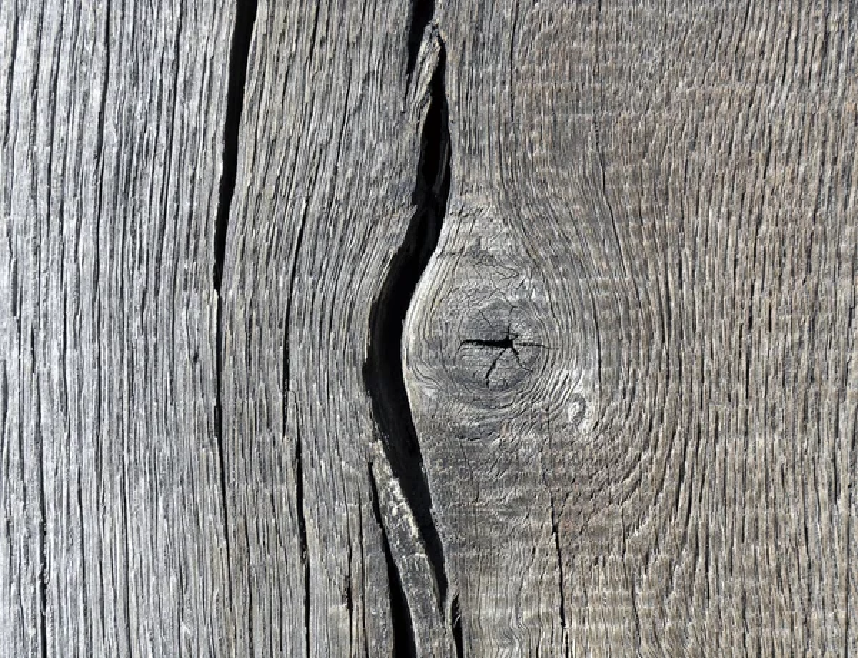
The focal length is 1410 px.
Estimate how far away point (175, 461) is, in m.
0.427
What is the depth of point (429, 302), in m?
0.408
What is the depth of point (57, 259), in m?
0.432
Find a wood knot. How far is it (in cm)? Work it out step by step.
Location: (495, 351)
Opposite edges: (454, 362), (538, 339)
Size in pixels = √((538 - 454)² + (362 - 339)²) = 87 px
Actual size ≈ 2.5 cm
Distance from the camera = focal length · actual size / size in pixels = 1410 · 2.5 / 87 = 40.5 cm
